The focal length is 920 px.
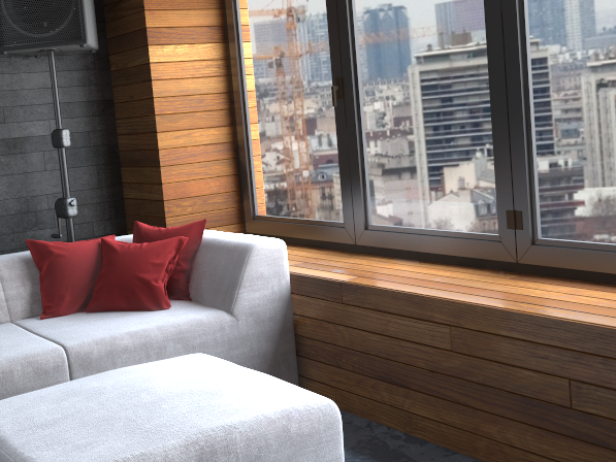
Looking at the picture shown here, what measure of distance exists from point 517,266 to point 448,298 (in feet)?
1.51

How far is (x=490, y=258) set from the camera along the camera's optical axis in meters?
3.52

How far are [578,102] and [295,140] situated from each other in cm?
170

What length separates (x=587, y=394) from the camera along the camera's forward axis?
2657 mm

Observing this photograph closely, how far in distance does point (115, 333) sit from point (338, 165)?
1376mm

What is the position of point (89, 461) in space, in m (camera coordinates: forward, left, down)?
(2.10, 0.50, 0.53)

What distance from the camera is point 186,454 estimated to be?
2.16 meters

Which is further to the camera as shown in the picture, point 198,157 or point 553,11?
point 198,157

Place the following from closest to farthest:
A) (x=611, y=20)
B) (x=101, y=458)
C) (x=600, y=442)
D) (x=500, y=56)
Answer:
(x=101, y=458)
(x=600, y=442)
(x=611, y=20)
(x=500, y=56)

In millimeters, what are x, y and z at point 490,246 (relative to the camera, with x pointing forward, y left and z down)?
(3507, -694, 60)

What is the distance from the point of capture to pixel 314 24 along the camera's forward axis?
4240mm

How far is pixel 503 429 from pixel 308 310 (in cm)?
107

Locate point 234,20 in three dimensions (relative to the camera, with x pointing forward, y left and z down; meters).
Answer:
(4.77, 0.39, -1.11)

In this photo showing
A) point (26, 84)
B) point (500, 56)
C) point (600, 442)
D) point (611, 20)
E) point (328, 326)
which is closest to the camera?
point (600, 442)

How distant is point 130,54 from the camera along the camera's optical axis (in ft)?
15.7

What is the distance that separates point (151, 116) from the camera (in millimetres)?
4713

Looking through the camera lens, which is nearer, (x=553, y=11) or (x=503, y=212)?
(x=553, y=11)

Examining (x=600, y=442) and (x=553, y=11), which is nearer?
(x=600, y=442)

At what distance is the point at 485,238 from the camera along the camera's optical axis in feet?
11.6

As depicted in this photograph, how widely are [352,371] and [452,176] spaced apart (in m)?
0.86

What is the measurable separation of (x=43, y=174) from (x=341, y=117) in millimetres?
1730

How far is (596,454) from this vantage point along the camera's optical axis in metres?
2.66

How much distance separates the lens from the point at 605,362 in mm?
2592
